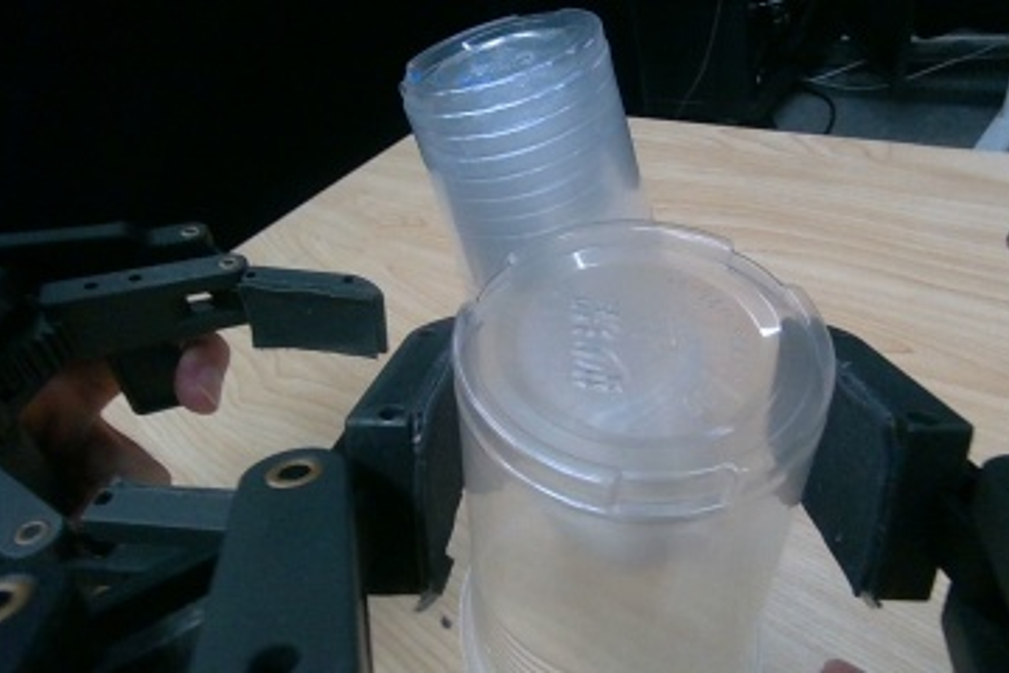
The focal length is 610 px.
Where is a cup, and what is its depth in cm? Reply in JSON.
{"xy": [646, 357], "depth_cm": 8.0}
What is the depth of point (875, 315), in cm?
30.1
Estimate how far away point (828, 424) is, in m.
0.085
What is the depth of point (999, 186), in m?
0.350
